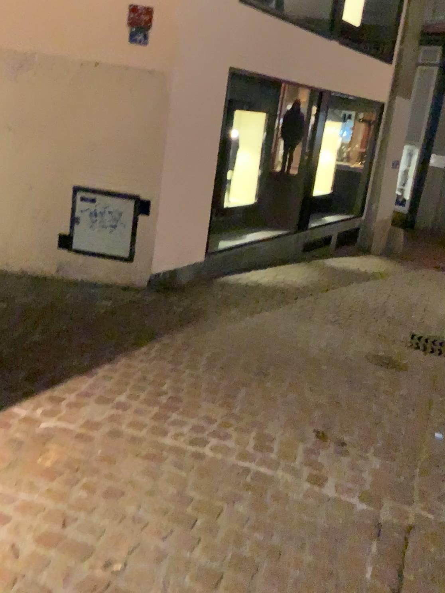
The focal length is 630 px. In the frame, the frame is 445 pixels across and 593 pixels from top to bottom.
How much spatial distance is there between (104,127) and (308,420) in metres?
2.80

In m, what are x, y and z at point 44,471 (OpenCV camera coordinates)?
(-0.68, 0.67, 2.49)

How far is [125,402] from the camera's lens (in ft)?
10.4

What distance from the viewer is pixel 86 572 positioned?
1935mm

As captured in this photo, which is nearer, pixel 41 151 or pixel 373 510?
pixel 373 510

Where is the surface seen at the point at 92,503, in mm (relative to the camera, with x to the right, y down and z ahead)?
(-457, 731, 2296)

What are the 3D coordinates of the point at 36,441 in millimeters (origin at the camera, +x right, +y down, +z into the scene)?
(-780, 603, 2710)

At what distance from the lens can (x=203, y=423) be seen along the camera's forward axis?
3047 millimetres

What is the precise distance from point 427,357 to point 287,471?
2.28 metres

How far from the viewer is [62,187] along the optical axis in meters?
4.97

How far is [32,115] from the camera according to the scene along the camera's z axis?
15.7 ft

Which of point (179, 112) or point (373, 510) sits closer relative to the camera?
point (373, 510)

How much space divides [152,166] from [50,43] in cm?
116

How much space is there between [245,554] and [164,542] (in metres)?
0.27

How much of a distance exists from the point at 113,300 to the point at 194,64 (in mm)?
1926

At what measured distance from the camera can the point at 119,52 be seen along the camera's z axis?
15.1 ft

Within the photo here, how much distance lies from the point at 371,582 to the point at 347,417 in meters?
1.30

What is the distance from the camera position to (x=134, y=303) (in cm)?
482

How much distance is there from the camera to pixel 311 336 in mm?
4693

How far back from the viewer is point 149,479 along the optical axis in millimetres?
2495
